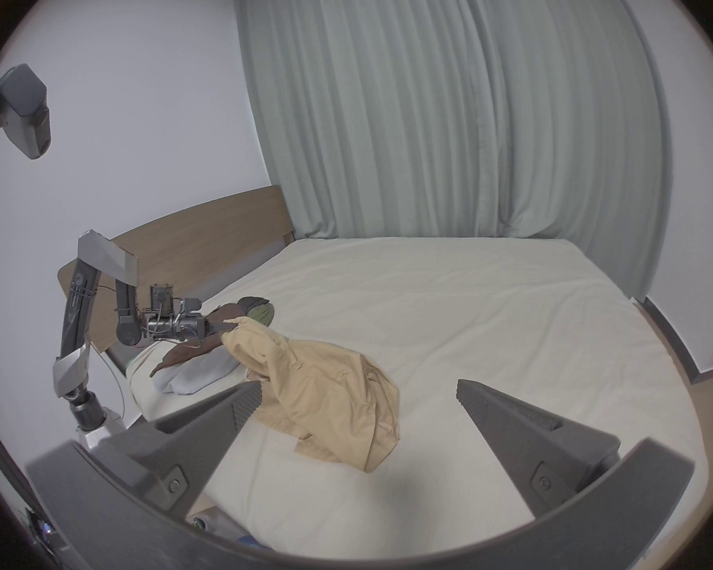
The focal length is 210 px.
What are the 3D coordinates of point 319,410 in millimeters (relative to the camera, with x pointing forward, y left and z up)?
(366, 72, -241)

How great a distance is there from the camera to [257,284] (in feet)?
3.434

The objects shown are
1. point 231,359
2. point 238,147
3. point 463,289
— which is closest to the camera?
point 231,359

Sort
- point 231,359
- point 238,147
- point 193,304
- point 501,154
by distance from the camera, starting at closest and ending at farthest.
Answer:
point 193,304, point 231,359, point 501,154, point 238,147

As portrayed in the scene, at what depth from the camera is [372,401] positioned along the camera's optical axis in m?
0.385

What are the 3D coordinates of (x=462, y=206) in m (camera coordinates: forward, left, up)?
(1.157, -0.655, 0.482)

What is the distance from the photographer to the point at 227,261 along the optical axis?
115.3 centimetres

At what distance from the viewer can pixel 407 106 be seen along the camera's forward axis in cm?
93.6

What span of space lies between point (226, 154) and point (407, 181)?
1.219 m

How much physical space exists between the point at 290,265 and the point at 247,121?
1183mm

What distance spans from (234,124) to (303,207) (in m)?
0.814

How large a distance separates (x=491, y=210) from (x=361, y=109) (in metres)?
0.988

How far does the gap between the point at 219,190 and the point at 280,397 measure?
1328 mm

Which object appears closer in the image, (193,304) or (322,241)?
(193,304)

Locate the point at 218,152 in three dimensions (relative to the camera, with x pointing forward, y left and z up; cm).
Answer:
(106.7, 90.7, 85.6)

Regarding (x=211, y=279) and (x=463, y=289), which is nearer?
(x=463, y=289)

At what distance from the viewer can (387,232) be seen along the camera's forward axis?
56.94 inches

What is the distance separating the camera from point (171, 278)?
83.8cm

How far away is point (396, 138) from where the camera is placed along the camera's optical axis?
3.458ft

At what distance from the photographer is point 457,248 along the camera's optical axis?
1.059 meters

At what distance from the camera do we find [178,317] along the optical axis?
38.0cm

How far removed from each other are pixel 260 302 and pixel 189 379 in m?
0.397
